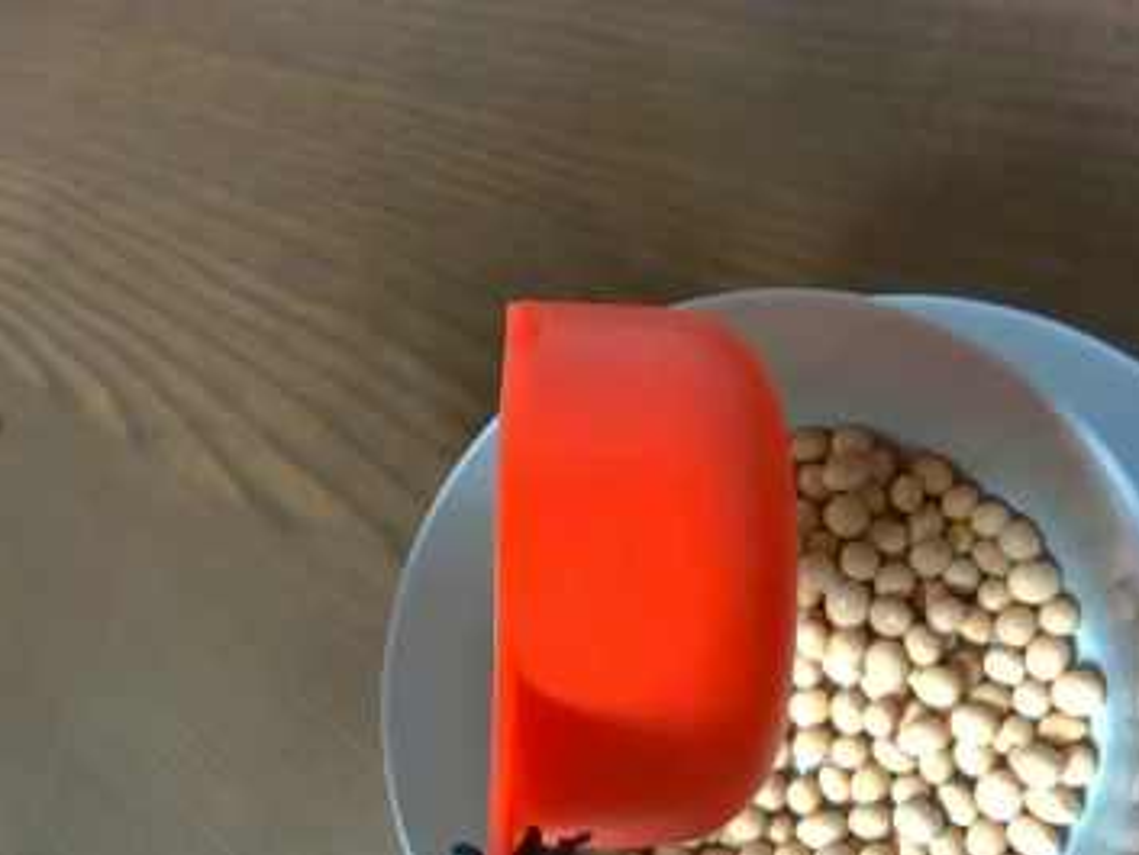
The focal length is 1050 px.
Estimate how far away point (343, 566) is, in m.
0.308
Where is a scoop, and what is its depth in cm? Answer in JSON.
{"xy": [640, 488], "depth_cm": 9.6}
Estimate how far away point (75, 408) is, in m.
0.398
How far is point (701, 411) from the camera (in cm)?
9.9
